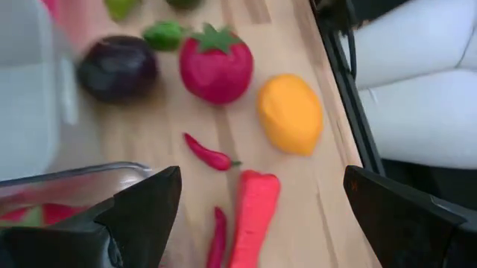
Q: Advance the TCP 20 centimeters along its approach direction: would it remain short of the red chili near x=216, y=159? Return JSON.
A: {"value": false}
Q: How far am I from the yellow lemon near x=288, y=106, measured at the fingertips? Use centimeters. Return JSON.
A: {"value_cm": 11}
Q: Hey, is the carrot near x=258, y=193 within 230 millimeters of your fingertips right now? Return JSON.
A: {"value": true}
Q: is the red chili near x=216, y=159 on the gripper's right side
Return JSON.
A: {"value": false}
